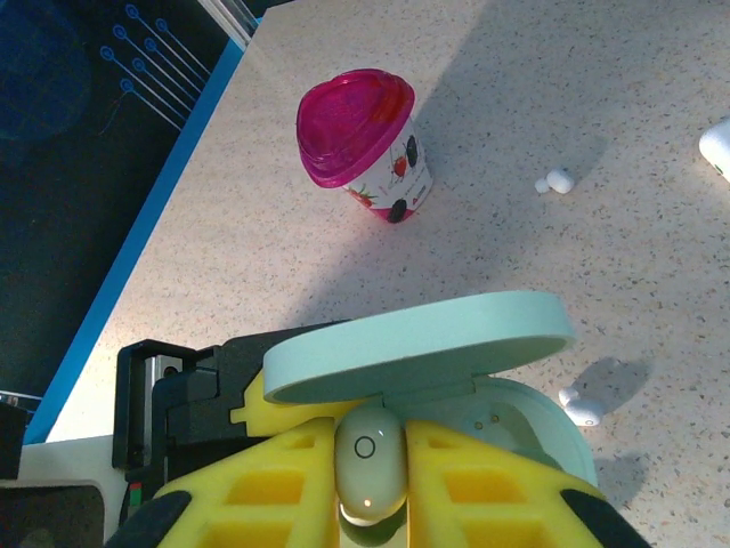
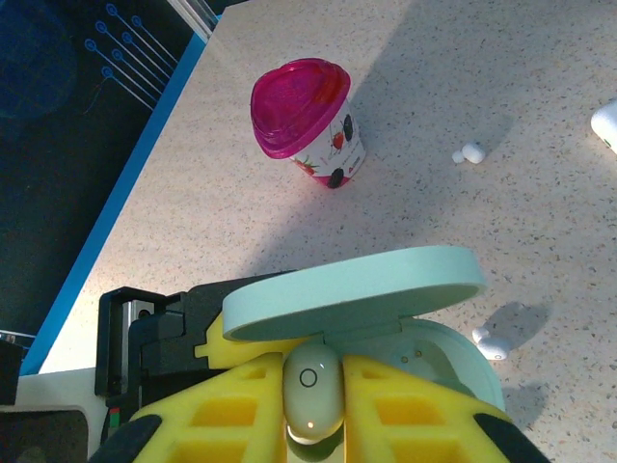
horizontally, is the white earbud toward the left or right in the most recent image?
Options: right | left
right
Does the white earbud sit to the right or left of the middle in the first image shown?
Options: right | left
right
